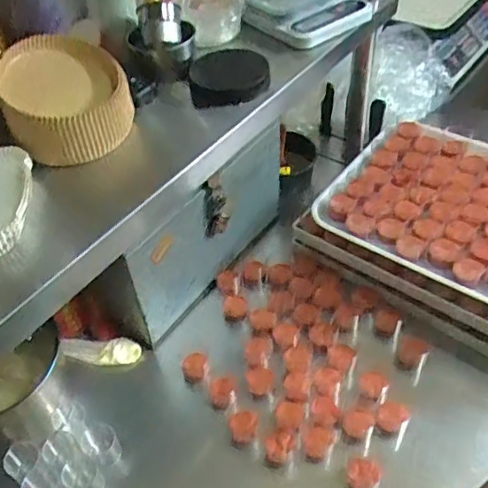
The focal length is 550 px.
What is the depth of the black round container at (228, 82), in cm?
75.9
